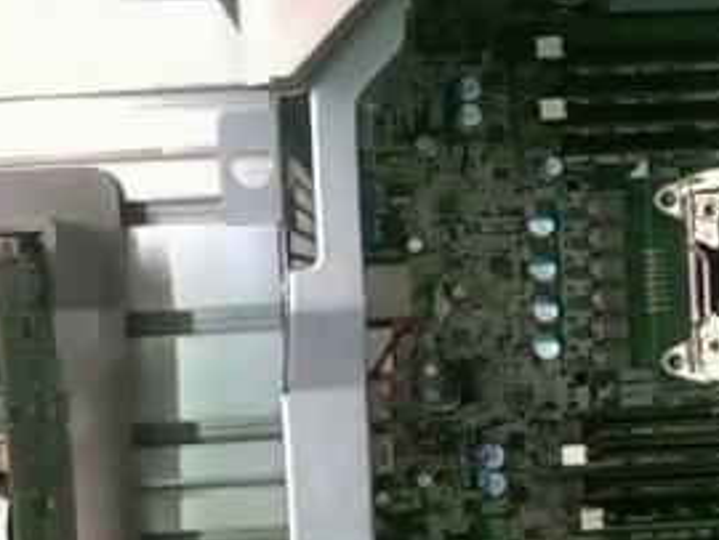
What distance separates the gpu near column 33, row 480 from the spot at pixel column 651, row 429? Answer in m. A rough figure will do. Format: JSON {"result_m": 0.20}
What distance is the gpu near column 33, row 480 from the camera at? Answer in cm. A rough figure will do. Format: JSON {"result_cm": 31}
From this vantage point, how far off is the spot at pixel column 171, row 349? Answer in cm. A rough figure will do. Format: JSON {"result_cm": 38}
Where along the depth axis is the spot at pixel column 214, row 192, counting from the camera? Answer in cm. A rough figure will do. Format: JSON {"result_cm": 38}
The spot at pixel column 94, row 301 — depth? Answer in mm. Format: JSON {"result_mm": 373}
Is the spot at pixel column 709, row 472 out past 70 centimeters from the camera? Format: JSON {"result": false}
